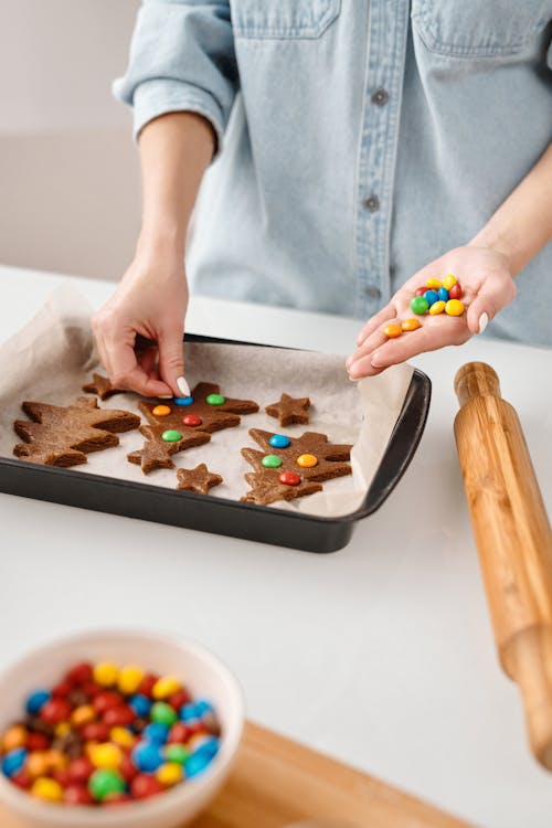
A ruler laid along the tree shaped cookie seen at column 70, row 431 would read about 10.2 cm.
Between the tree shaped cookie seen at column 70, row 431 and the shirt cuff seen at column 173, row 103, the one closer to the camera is the tree shaped cookie.
